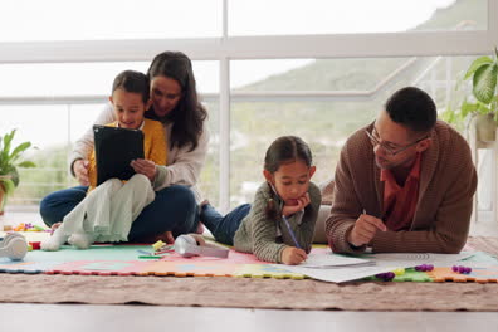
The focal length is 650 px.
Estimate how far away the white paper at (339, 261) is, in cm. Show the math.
Endpoints: (302, 262), (371, 262)
Actual size: about 19.7 cm
Size in pixels = 371 - 302 = 69 px
Depth = focal length * actual size / size in pixels = 650 * 19.7 / 69 = 185.6 cm
